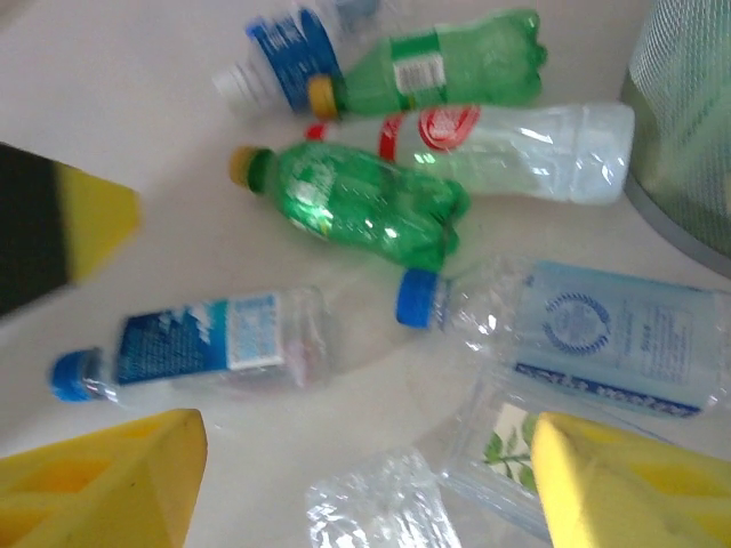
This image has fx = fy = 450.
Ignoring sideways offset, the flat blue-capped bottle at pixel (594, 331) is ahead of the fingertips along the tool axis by 95 mm.
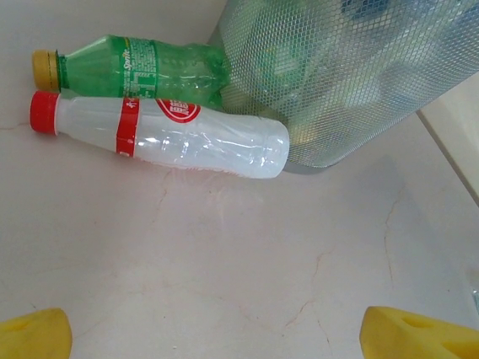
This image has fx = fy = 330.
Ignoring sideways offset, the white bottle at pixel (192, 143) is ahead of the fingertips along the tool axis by 183 mm.
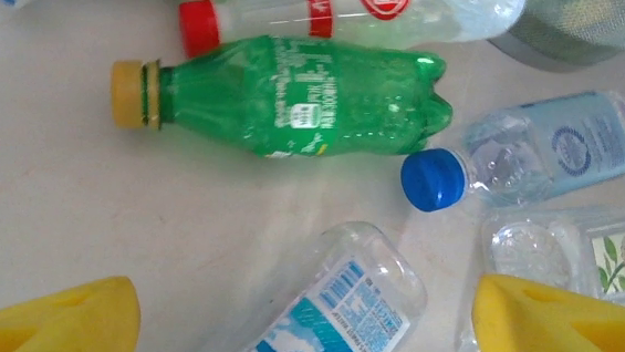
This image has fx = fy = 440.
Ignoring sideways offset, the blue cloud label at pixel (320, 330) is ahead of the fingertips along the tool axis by 46 mm.
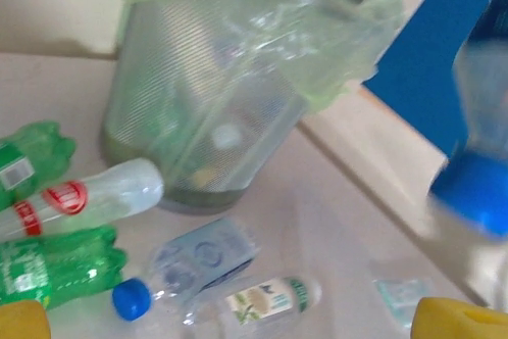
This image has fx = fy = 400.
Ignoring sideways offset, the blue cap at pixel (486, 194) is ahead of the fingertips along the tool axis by 49 mm.
